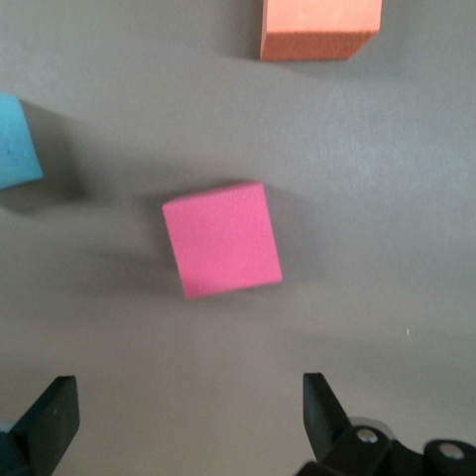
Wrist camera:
- If the image is covered over from the bottom upward, is the orange block at pixel column 303, row 30 hidden before the pink block at pixel column 219, row 228?
= no
- Reading the picture like a line of English text, which of the pink block at pixel column 219, row 228 or the orange block at pixel column 303, row 30 would you reach last?
= the orange block
- If the image is turned a quarter turn clockwise, does the pink block at pixel column 219, row 228 end up lower or higher than the orange block at pixel column 303, row 30?
= higher
